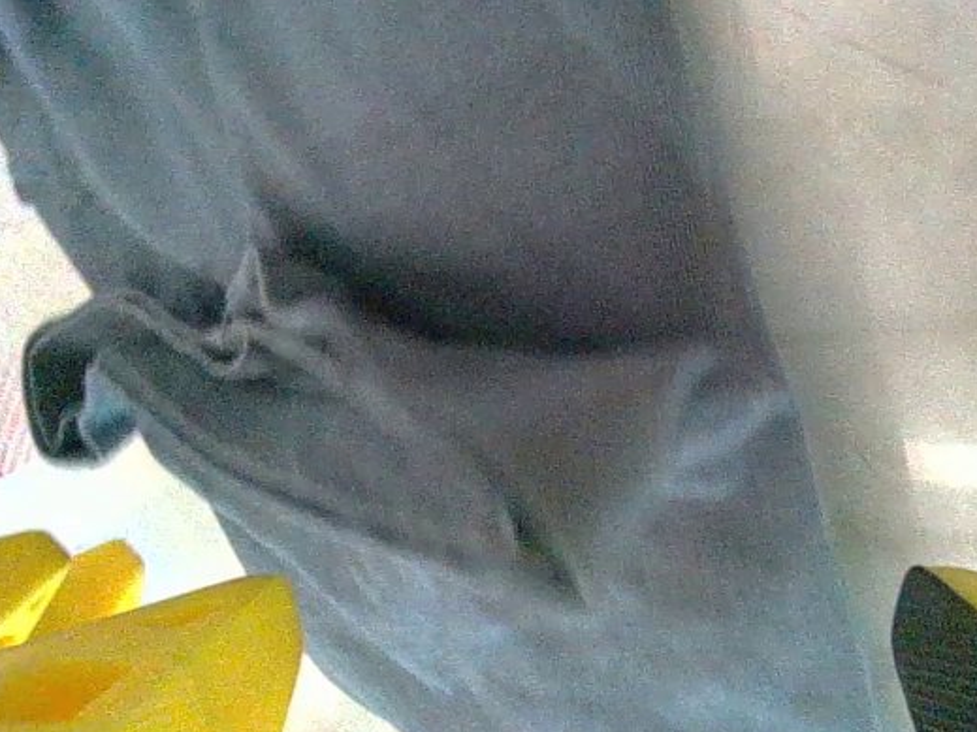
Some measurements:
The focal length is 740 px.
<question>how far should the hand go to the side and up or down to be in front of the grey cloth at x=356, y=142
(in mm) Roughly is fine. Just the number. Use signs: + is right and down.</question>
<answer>(-46, -42)</answer>
